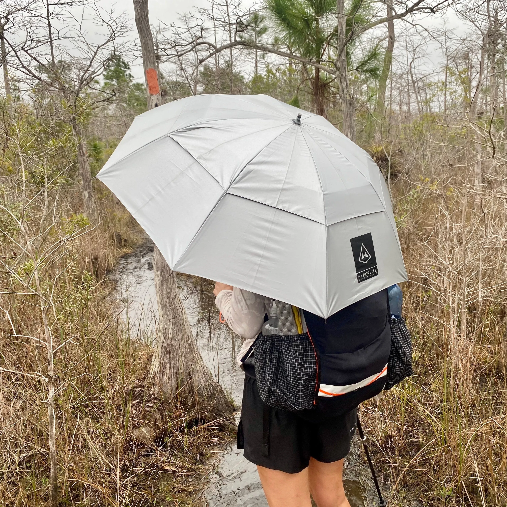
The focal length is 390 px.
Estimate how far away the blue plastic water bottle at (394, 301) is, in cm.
135.4
